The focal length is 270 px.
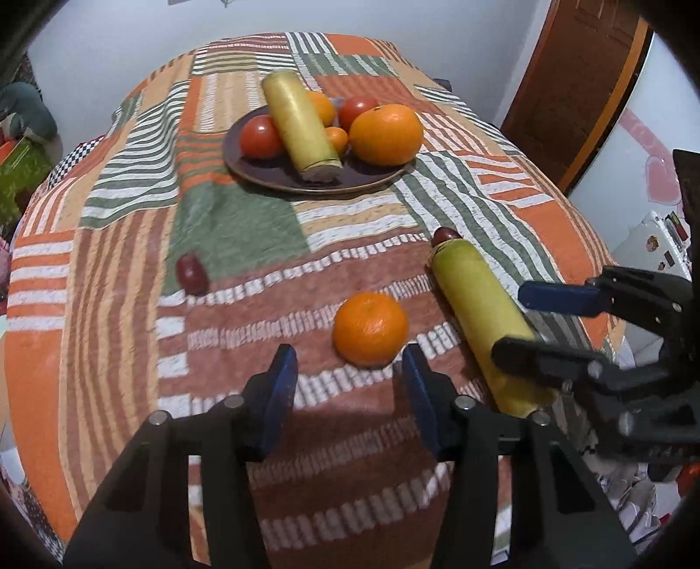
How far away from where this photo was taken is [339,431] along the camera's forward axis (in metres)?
0.111

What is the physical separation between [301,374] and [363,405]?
0.034 metres

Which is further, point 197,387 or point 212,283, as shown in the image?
point 212,283

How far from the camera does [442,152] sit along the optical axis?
261 mm

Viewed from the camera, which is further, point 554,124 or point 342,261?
point 554,124

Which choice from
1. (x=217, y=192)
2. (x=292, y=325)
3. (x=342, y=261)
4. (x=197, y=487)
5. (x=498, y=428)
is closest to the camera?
(x=498, y=428)

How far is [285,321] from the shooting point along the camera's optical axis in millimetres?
145

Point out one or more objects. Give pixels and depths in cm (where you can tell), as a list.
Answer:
- wooden door (582, 88)
- white appliance (635, 184)
- dark plate (263, 173): 20.8 cm
- table (110, 307)

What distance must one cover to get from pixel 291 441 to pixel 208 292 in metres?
0.101

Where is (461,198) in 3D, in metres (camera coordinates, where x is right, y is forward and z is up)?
(0.097, 0.214, 0.074)

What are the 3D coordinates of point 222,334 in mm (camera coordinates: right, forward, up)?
(-71, 135, -28)

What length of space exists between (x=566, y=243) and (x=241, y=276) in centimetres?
30.6

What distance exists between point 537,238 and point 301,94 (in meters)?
0.236

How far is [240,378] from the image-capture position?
121 mm

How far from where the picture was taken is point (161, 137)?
0.252 meters

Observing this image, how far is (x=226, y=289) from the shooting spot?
15.3cm

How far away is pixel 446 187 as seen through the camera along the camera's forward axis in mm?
221

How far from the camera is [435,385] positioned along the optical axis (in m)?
0.086
